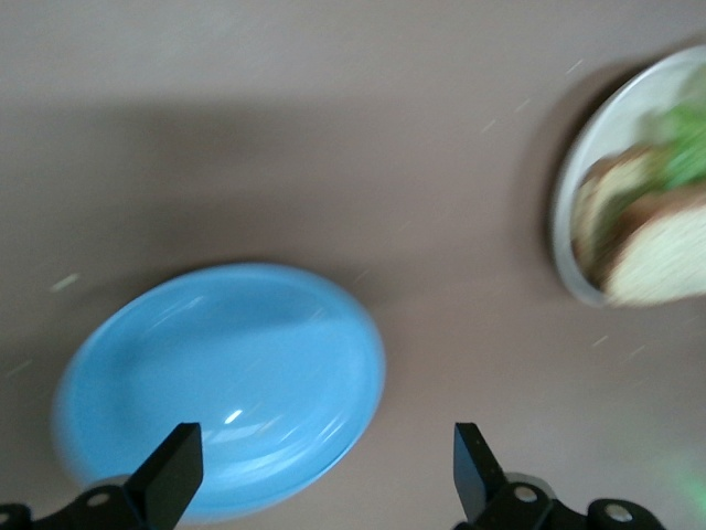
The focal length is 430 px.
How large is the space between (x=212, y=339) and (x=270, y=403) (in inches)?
2.82

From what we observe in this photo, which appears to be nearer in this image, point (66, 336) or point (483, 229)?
point (66, 336)

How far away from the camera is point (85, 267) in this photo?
244 mm

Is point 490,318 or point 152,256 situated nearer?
point 152,256

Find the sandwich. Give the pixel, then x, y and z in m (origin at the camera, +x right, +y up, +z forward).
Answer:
(650,243), at (0.238, 0.022, 0.343)

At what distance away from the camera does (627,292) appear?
1.175 ft

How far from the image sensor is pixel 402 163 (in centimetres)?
28.5

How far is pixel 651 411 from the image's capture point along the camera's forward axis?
51.8 cm

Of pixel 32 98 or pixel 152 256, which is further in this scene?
pixel 152 256

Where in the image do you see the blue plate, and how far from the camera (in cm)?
(220, 375), 29.5 cm

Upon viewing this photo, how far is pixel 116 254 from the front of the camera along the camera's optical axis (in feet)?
0.81

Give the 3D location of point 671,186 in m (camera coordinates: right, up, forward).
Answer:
(0.248, 0.066, 0.334)

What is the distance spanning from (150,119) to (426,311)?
231 millimetres

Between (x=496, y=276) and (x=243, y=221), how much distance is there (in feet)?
0.68

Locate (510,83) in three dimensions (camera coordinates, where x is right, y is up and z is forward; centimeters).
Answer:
(10.4, 12.7, 28.8)

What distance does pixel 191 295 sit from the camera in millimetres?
262

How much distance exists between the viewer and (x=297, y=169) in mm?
263

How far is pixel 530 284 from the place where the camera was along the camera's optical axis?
368 millimetres

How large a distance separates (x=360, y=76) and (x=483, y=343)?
0.24 m
